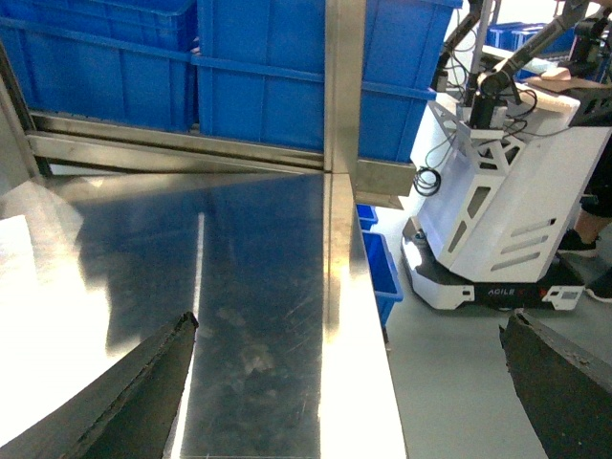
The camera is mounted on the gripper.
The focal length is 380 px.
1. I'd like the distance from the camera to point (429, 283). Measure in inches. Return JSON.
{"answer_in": 59.7}
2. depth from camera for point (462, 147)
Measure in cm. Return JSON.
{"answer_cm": 149.1}
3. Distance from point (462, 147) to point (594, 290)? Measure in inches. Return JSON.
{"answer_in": 33.9}
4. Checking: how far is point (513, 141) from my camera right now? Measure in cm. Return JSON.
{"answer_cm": 128.8}
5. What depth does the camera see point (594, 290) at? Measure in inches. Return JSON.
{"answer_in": 64.1}
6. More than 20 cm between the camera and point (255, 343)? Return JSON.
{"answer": true}
